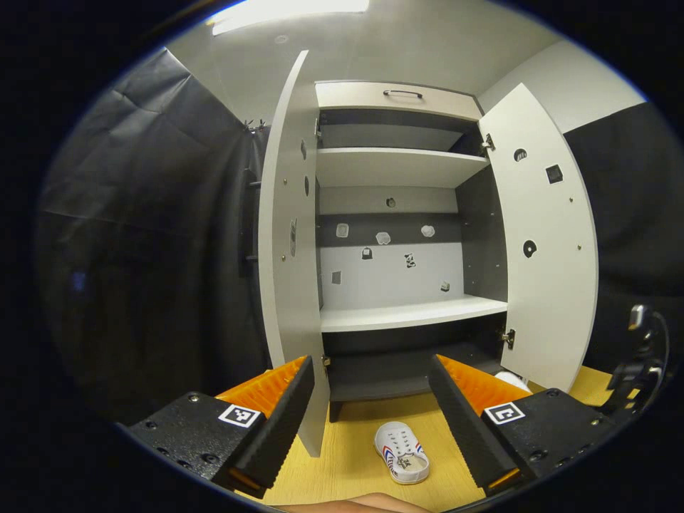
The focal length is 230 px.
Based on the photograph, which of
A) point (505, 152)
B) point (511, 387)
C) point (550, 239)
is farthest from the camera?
point (505, 152)

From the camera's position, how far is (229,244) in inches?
35.14

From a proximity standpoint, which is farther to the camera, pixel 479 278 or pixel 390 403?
pixel 479 278

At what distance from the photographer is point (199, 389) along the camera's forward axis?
495mm

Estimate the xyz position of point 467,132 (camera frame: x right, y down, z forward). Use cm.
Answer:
(37.1, -44.7, 53.0)

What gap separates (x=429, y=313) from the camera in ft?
1.571

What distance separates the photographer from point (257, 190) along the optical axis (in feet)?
3.288

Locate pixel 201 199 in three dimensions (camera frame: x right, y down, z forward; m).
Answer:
(-0.517, -0.234, 0.698)

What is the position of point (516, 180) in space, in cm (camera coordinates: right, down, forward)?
(38.0, -19.8, 36.9)

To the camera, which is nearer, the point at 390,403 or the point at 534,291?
the point at 534,291

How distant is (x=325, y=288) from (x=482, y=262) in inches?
18.87

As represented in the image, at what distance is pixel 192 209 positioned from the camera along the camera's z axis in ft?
2.109

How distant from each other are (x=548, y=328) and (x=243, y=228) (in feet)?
3.706

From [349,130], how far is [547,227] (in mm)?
597

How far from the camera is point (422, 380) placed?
0.432 metres

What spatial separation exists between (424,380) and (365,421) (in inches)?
7.59

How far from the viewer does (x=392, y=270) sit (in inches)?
27.36

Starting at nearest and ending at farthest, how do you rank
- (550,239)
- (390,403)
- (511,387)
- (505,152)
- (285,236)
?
(511,387) → (285,236) → (550,239) → (505,152) → (390,403)

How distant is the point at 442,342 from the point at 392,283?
28.5 cm

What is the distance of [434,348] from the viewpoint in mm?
610

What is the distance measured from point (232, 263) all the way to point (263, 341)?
403 mm

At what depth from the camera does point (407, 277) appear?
2.275ft
